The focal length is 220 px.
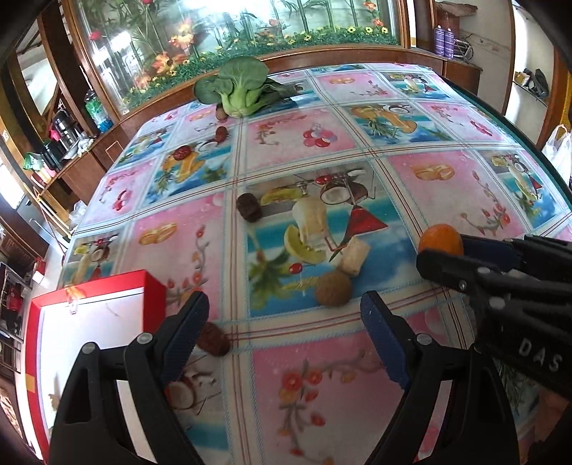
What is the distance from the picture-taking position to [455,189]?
15.9cm

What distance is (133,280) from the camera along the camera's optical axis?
0.144 m

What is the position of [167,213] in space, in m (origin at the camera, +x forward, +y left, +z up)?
(0.215, 0.127, 0.025)

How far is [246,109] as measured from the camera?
0.991ft

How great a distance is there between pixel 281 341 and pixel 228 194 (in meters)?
0.144

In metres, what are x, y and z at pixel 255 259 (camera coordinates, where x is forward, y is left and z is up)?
(0.161, 0.021, -0.017)

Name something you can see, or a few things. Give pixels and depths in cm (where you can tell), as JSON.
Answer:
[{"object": "green bok choy", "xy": [243, 88], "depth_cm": 28.0}, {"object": "red-rimmed white tray", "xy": [89, 318]}, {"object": "brown kiwi", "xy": [333, 288], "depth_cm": 12.0}, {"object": "dark date", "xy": [213, 343], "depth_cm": 11.7}]

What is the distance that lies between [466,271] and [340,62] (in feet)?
4.109

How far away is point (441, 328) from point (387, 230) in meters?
0.082

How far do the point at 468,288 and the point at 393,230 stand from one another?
0.082 meters

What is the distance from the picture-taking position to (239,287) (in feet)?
0.493

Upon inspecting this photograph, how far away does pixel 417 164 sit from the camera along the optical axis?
0.185 metres

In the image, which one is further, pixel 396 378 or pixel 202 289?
pixel 202 289

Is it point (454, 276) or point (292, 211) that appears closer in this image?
point (454, 276)

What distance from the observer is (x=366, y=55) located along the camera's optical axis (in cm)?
83.3

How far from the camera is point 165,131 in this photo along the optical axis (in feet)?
1.233

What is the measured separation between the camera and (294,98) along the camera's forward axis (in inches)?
13.04

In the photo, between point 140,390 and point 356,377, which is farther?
point 356,377
